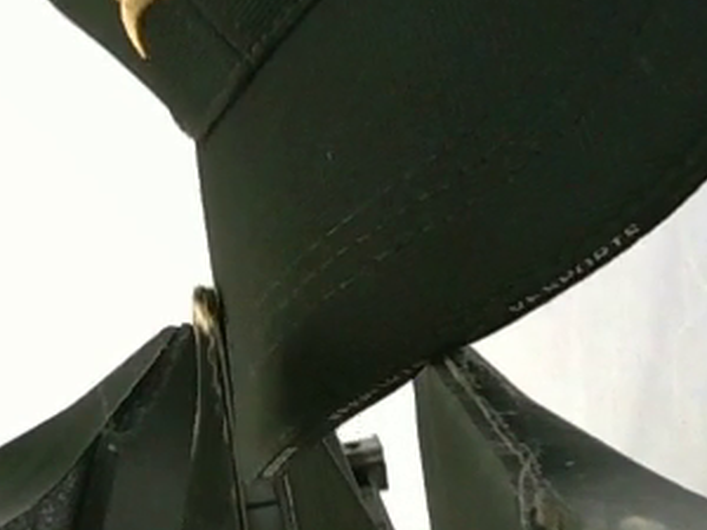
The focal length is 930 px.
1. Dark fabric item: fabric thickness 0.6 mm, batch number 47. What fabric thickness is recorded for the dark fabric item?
0.6 mm
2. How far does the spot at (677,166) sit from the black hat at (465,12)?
0.037 meters
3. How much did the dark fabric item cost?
The photo can't show what it cost, so I can't tell.
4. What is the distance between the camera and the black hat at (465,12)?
0.128 meters
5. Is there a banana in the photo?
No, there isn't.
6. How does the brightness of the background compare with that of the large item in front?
The background is very bright and washed out, while the large item in front is dark.
